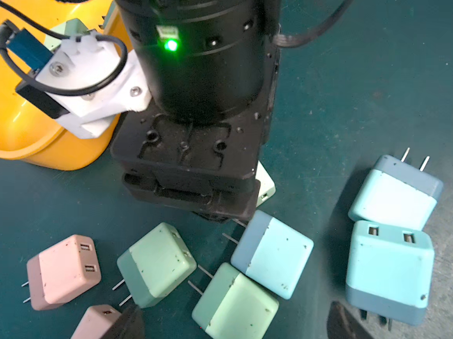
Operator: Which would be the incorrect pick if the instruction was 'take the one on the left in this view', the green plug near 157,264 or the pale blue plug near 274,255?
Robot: the pale blue plug
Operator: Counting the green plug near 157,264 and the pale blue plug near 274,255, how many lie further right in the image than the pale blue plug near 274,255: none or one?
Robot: none
